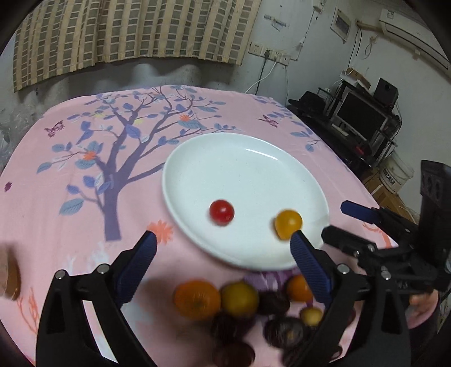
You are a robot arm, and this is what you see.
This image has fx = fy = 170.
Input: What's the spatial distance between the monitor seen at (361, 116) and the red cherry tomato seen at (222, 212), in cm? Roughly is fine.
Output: Estimated: 149 centimeters.
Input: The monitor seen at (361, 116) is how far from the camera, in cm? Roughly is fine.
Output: 99 centimeters from the camera.
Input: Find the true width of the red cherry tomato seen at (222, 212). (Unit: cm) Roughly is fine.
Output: About 3 centimeters across.
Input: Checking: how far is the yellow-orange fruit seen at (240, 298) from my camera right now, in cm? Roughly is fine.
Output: Roughly 13 centimeters.
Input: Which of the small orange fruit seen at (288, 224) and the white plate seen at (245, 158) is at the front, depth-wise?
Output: The small orange fruit is the nearer one.
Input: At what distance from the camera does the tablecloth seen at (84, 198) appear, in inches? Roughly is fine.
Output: Somewhere near 7 inches.
